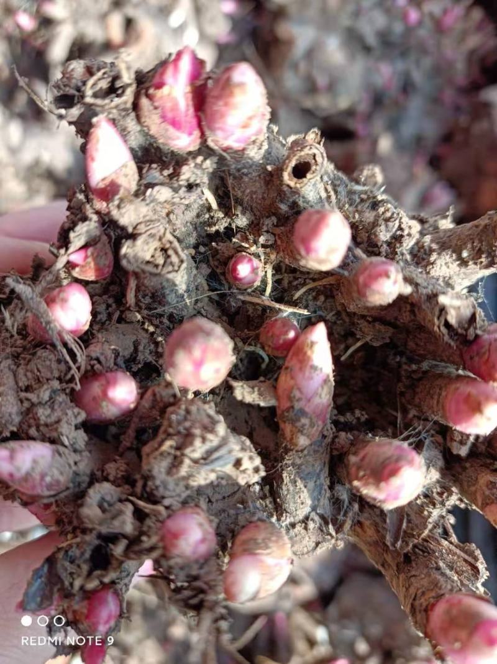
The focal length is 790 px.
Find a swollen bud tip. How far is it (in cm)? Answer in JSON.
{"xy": [305, 387], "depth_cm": 22.4}
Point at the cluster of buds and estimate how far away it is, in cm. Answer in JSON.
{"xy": [204, 105], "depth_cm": 23.0}
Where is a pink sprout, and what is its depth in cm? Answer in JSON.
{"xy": [175, 102], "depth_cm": 23.0}
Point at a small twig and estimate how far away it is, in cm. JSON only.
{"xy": [273, 304], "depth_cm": 25.6}
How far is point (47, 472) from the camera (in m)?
0.22
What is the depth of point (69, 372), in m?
0.24
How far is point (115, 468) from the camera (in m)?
0.23
